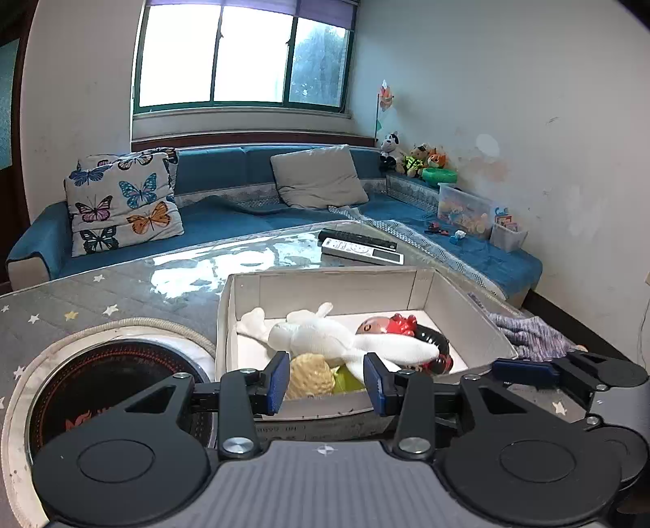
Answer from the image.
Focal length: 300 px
(1) How much more distant than the cardboard box at (458, 308) is the point at (343, 72)? (Unit: millimeters) Answer in JSON.
Solution: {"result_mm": 2231}
(2) How much more distant than the white plush toy at (325, 336) is the tabletop at (122, 293)? (Unit: millimeters) Answer in JSON.
Solution: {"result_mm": 136}
(3) How much more distant than the point at (180, 180) is the point at (360, 117)? (Unit: millimeters) Answer in JSON.
Solution: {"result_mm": 1089}
(4) How much more distant than the point at (340, 333) is the point at (255, 159)? (Unit: millimeters) Answer in JSON.
Solution: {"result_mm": 1518}
(5) Say how far the tabletop at (122, 293) is from the white plush toy at (325, 336). (Unit: millimeters) Answer in JSON.
Solution: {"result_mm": 348}
(6) Find out if the point at (521, 196) is farther than 700 millimeters from the camera
Answer in JSON.
Solution: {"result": true}
(7) Q: distance between the point at (521, 196) and the cardboard box at (458, 308)? (Unit: millimeters) Answer in JSON.
Solution: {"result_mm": 1763}
(8) How far is the point at (431, 442) from me, looking through this camera? (Unit: millimeters) Answer in JSON.
Solution: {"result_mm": 61}
